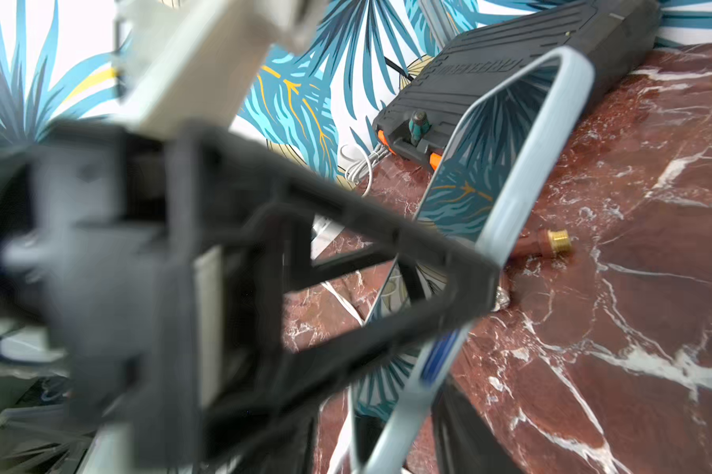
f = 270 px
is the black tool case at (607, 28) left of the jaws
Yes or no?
No.

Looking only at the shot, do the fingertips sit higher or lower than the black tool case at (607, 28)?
Lower.

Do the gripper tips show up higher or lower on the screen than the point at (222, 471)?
Higher.

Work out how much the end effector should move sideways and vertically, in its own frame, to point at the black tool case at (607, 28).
252mm to the right and 144mm up.

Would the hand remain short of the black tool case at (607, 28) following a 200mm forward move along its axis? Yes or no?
Yes.

